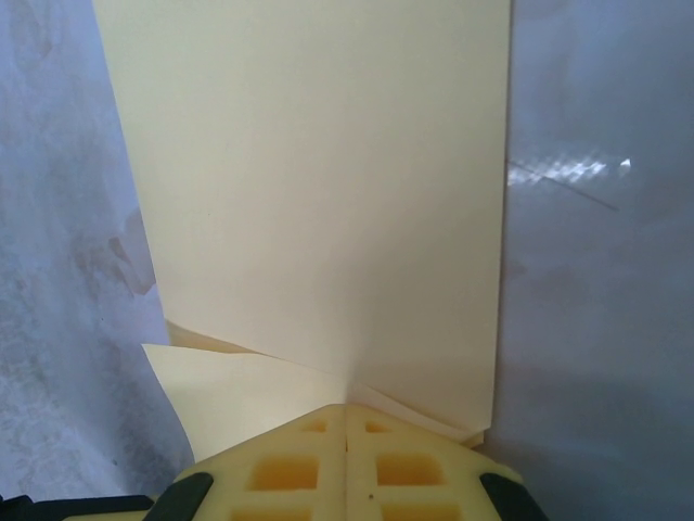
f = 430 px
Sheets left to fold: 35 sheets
Operator: Depth check: which is nearer the camera, pixel (84, 154) or pixel (529, 371)? Tell me briefly.
Robot: pixel (529, 371)
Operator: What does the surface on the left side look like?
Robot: Mottled, with cloudy grey patches
Operator: If I'm looking through this camera, how far away is the paper at (324, 185)? No need to be exact. Tell me briefly.
Robot: Maybe 8 cm.
Operator: Can you tell how much farther the camera is from pixel (220, 348) than from pixel (612, 316)? No need to be exact. Tell me briefly.
Robot: Approximately 6 cm.
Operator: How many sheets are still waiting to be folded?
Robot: There are 35 sheets left to fold.
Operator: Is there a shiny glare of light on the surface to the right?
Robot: Yes, there is.
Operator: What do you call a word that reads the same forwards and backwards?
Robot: A palindrome
Operator: i need the depth for pixel (473, 440)
No need to be exact. Tell me briefly.
Robot: 8 cm or so.
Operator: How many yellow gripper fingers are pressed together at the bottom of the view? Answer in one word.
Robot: Two
